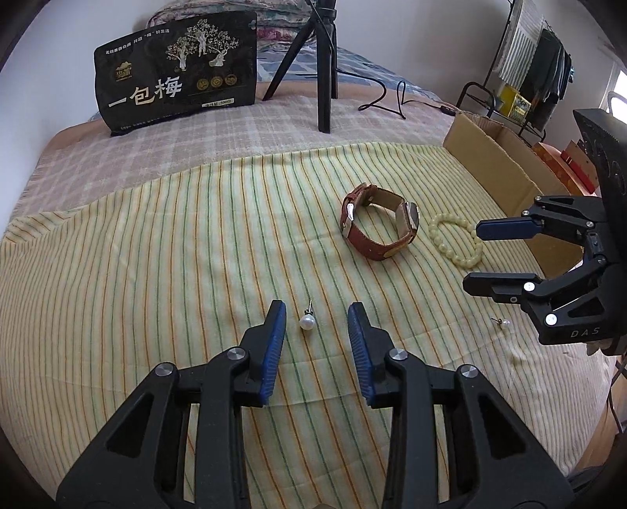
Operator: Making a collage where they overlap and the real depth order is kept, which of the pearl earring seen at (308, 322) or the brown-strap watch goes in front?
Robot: The pearl earring
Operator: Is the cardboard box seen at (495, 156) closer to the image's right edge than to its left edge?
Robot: Yes
